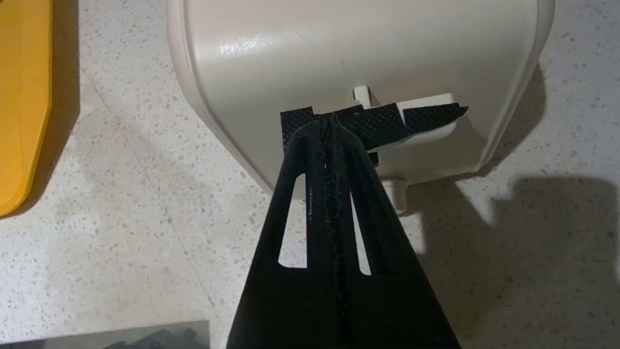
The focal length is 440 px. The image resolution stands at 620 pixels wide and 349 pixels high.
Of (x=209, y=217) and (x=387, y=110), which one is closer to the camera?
(x=387, y=110)

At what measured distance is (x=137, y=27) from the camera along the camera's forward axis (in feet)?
1.155

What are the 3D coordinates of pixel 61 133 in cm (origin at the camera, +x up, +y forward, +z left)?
(3.3, 33.8, 20.0)

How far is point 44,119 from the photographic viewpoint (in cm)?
31.1

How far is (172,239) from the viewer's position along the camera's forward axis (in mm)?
302

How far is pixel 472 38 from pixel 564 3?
0.726 feet

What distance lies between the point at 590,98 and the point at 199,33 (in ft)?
0.834

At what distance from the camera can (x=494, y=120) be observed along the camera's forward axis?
0.177m

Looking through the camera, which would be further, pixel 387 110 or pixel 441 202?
pixel 441 202

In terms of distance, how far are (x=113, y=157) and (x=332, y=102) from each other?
23.7 cm

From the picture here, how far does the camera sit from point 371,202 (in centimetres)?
9.9

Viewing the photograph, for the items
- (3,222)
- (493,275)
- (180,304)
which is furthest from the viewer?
(3,222)

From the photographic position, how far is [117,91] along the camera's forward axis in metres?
0.339

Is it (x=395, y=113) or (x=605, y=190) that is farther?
(x=605, y=190)

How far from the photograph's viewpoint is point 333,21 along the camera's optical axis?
13.4 centimetres

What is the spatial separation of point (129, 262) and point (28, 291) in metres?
0.082

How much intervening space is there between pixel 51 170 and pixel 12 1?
0.182 m

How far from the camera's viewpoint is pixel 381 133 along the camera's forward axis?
14.0 cm

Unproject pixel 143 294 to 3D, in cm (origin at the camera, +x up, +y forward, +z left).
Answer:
(-8.2, 29.5, 11.4)

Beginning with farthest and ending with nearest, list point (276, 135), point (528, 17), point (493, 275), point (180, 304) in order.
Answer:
point (180, 304), point (493, 275), point (276, 135), point (528, 17)

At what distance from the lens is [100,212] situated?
315 mm

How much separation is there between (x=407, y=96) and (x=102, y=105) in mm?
277

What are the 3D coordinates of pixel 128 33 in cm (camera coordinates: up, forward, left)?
(11.7, 35.2, 15.2)
